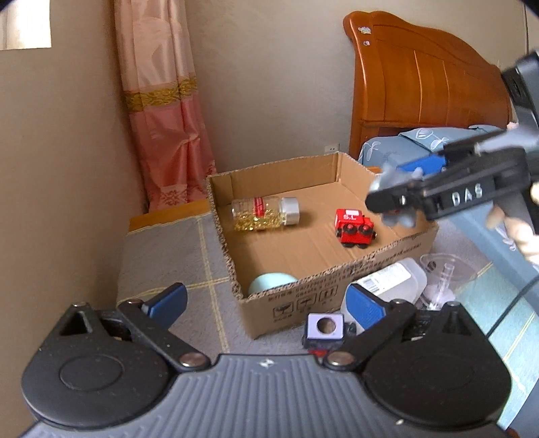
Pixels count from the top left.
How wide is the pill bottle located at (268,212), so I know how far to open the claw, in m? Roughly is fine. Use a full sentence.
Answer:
The real width of the pill bottle located at (268,212) is roughly 0.05 metres.
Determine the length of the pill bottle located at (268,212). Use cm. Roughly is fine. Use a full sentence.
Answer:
At its longest, the pill bottle located at (268,212) measures roughly 9 centimetres.
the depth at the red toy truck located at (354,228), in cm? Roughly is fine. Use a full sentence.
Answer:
Looking through the camera, the red toy truck located at (354,228) is about 31 centimetres away.
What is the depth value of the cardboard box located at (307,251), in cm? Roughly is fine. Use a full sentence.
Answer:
The distance from the camera to the cardboard box located at (307,251) is 32 centimetres.
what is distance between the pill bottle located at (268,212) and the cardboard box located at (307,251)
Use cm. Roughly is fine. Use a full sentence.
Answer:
Measured point to point, the pill bottle located at (268,212) and the cardboard box located at (307,251) are 8 centimetres apart.
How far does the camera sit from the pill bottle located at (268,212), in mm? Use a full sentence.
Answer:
The pill bottle located at (268,212) has a depth from the camera of 344 millimetres.
